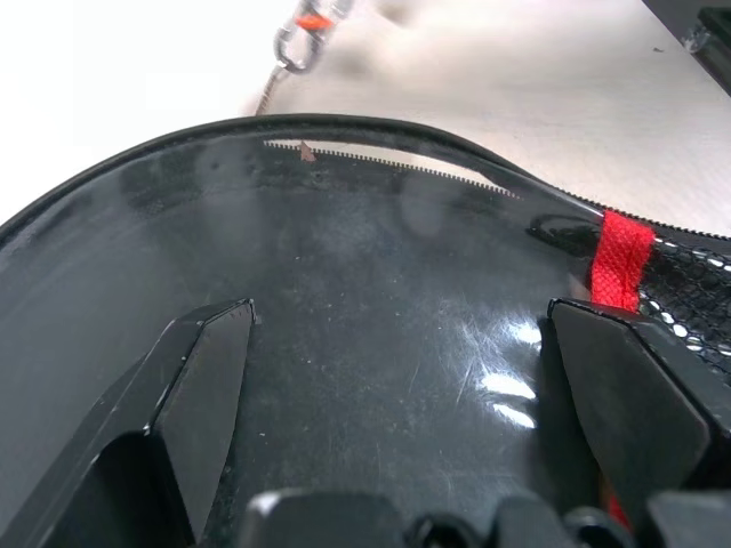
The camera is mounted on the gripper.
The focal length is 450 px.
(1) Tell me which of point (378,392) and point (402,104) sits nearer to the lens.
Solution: Point (378,392).
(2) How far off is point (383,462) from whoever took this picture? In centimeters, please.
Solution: Approximately 9.0 cm.
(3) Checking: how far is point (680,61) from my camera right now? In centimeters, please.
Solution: Approximately 19.6 cm.
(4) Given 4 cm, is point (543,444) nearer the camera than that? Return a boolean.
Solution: False
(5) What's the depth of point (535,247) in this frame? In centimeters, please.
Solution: Approximately 11.9 cm.
